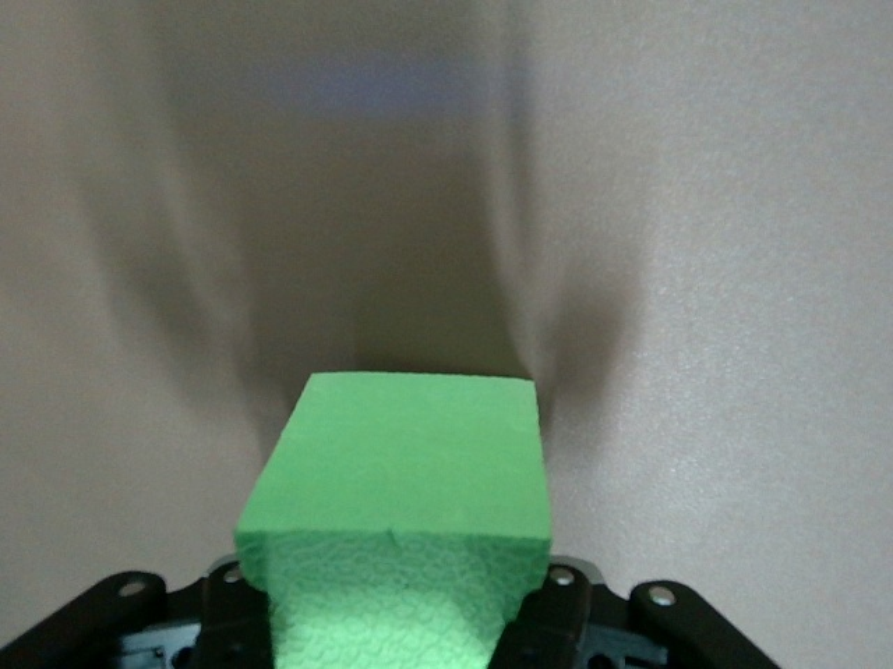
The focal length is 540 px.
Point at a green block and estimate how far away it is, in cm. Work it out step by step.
Position in the image: (395, 537)
Edges: (240, 520), (549, 520)
Span in the image = 549 - 240 = 309 px
Real span ≈ 5.8 cm
Distance from the camera = focal length × real span / span in the image = 540 × 5.8 / 309 = 10.1 cm
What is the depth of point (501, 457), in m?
0.116
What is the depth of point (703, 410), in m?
0.140
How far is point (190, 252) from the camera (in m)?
0.149
